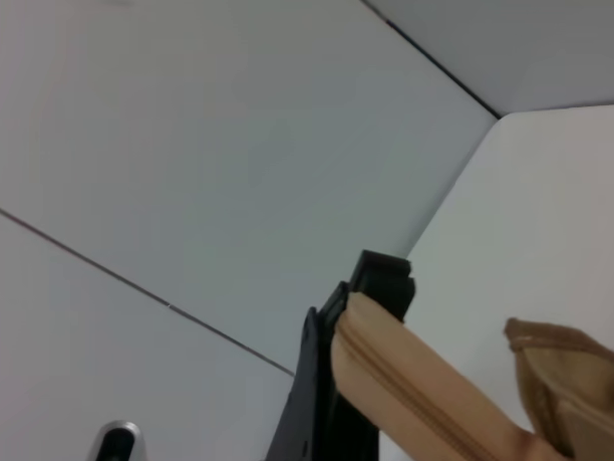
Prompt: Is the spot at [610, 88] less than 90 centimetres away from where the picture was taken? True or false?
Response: true

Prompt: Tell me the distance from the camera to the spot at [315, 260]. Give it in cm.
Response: The spot at [315, 260] sits about 73.2 centimetres away.

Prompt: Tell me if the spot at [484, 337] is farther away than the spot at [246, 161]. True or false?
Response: false

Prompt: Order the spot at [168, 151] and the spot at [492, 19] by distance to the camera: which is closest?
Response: It looks like the spot at [492, 19] is nearer.

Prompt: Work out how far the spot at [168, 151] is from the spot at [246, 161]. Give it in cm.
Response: They're about 8.6 centimetres apart.

